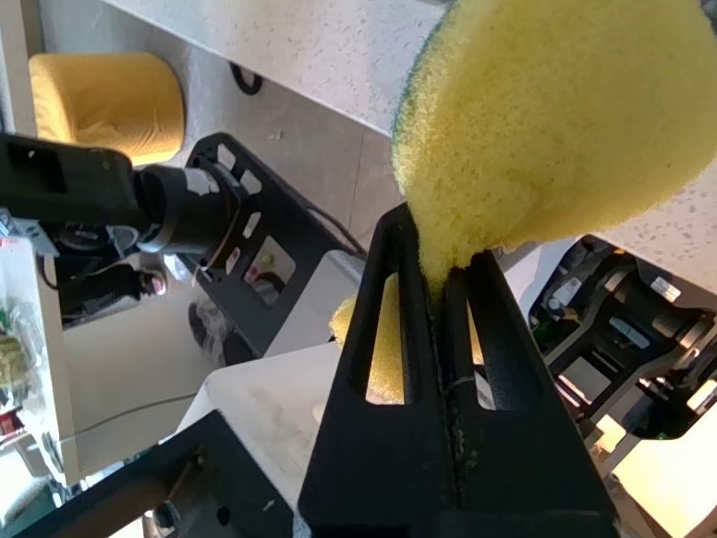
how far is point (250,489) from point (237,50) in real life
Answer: 0.41 meters
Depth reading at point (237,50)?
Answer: 0.55 meters
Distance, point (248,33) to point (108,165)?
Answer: 0.17 meters
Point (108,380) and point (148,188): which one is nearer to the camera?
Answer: Point (148,188)
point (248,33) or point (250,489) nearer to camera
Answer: Point (250,489)
